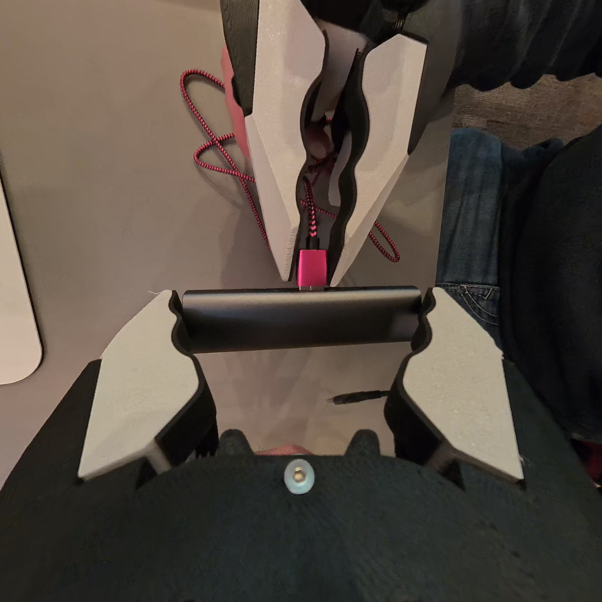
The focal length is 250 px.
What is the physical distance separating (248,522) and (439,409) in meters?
0.050

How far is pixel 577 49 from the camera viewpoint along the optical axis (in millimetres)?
229

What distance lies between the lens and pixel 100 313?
0.762 ft

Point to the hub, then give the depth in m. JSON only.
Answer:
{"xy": [299, 320], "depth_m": 0.114}

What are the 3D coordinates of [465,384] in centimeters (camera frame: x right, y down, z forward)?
(4.6, 2.4, 7.1)

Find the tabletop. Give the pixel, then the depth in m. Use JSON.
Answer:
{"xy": [97, 195], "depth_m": 0.216}

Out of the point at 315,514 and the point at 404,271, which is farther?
the point at 404,271

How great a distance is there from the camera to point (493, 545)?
0.041 meters

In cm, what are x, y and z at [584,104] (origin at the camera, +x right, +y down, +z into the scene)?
(129.0, -89.3, 115.0)

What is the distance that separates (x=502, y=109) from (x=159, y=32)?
1.415 meters

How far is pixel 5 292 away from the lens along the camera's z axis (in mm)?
210

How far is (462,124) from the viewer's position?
1030mm

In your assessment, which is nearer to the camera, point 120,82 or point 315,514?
point 315,514

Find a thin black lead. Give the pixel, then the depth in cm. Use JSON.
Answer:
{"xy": [358, 397], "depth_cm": 31.1}

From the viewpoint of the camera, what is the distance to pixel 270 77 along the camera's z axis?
0.093 m

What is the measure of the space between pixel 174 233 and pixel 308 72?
0.611 ft

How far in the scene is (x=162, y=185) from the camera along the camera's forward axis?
22.6cm

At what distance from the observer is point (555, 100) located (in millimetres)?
1115

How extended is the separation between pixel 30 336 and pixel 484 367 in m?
0.324

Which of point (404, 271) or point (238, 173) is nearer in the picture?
point (238, 173)
